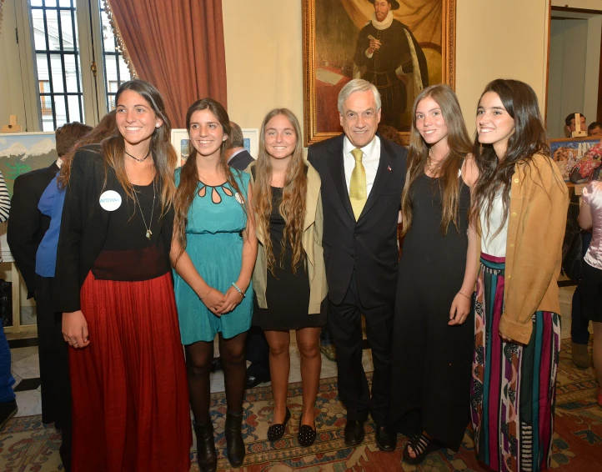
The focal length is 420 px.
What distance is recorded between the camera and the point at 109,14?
159 inches

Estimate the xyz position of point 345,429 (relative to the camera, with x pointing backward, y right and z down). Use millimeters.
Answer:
(-2471, 264, 1147)

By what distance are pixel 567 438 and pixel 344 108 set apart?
233 centimetres

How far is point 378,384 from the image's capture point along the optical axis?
7.95 feet

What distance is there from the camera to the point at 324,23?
14.8 feet

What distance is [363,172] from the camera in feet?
7.47

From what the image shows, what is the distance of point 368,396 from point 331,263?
0.87 meters

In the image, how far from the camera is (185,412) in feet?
6.99

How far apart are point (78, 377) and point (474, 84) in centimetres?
533

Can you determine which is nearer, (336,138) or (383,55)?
(336,138)

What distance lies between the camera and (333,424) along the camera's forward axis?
266 centimetres

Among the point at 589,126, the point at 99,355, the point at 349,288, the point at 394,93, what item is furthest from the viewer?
the point at 589,126

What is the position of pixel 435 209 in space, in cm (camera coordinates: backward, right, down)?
(-205, 66, -13)

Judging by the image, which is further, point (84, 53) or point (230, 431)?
point (84, 53)

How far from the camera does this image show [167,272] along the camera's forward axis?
6.61ft

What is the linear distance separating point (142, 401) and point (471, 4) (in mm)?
5634

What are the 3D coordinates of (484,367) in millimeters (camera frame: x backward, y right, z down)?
(-1952, 860, 614)

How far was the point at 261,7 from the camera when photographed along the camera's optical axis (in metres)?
4.43

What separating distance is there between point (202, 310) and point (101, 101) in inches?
142

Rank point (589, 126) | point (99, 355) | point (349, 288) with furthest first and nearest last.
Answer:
point (589, 126)
point (349, 288)
point (99, 355)

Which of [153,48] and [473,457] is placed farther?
[153,48]

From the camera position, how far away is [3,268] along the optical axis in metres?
4.41

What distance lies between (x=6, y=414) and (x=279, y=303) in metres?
2.06
